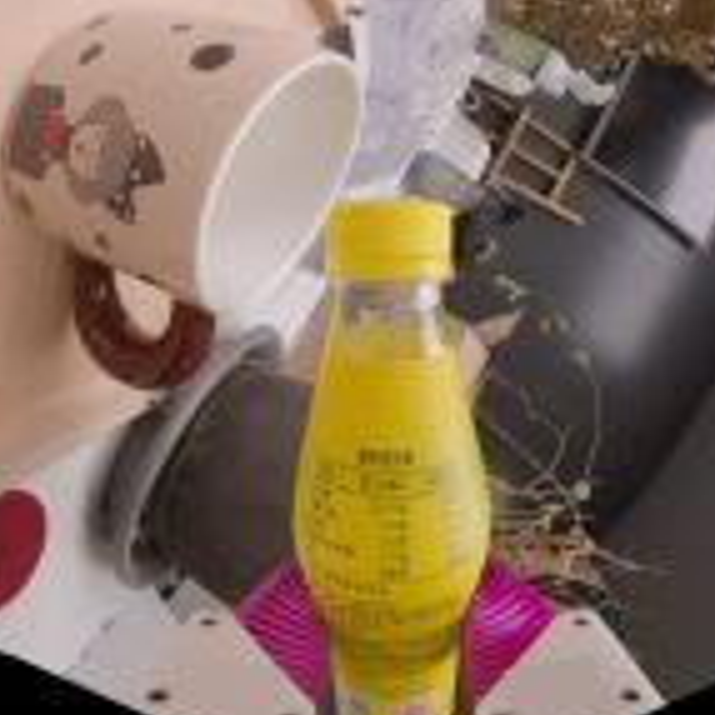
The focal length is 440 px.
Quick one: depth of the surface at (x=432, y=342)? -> Close to 0.10m.
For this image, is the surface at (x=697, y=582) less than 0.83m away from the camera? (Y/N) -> N
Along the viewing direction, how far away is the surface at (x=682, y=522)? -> I'd estimate 1.92m.
